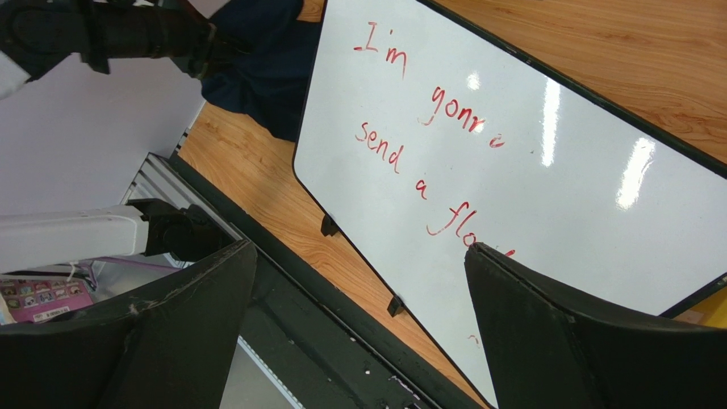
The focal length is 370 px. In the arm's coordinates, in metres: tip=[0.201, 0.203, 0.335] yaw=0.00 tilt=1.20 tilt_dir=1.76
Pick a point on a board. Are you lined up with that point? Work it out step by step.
Board: at (463, 151)
Spot straight below the gripper: (481, 285)
Offset right in the image ≈ 0.017 m (as if seen from straight overhead; perspective puts the point's pixel left of the landing spot)
Offset up in the image ≈ 0.108 m
Image right, in the arm's axes = (cos(yaw), sin(yaw)) = (cos(0.00), sin(0.00)) = (1.000, 0.000)
Image up, in the arm's axes = (-sin(yaw), cos(yaw)) = (0.000, 1.000)
Move = offset right × image right + offset up × image up = 0.017 × (1.000, 0.000) + 0.108 × (0.000, 1.000) = (0.017, 0.108) m
New position = tip + move = (0.201, 0.203) + (0.017, 0.108) = (0.218, 0.311) m
Distance to move = √(0.017² + 0.108²) = 0.109 m
Lined up (within 0.02 m)? 0.109 ≥ 0.02, so no
